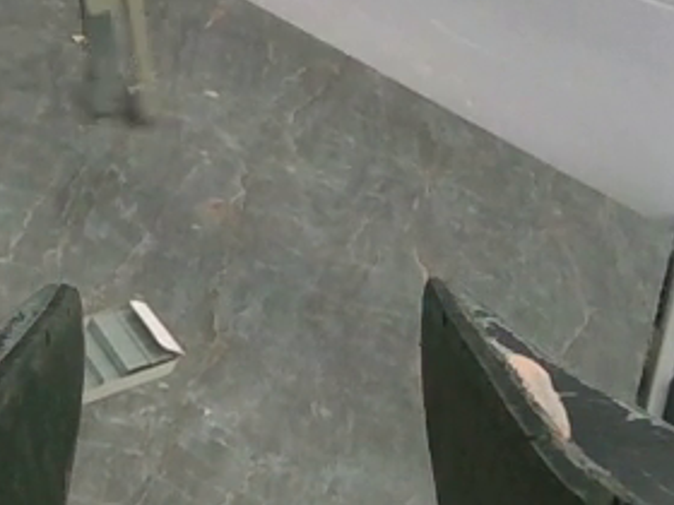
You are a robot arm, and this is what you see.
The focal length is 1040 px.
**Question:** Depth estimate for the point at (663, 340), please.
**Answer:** Looks like 0.679 meters.

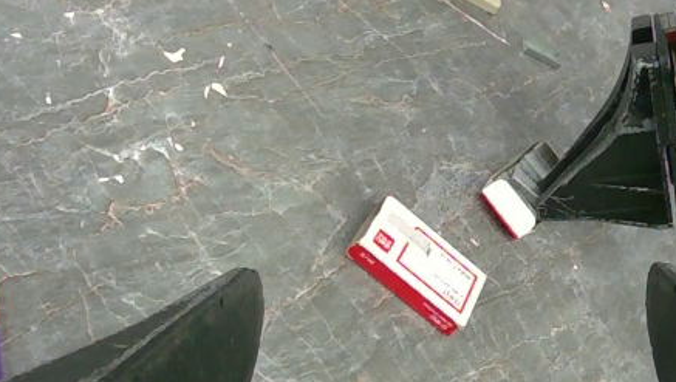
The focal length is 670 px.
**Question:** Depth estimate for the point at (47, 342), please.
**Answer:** Looks like 0.256 meters.

